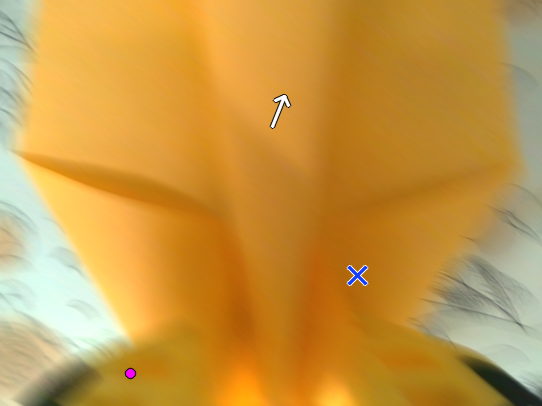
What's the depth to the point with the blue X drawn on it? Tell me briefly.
Approximately 8.6 centimetres.
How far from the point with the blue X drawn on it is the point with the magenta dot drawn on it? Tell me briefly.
About 5.7 centimetres, straight-line.
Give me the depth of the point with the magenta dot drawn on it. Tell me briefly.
I'd estimate 6.5 centimetres.
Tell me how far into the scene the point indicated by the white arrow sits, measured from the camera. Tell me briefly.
Its depth is about 8.1 centimetres.
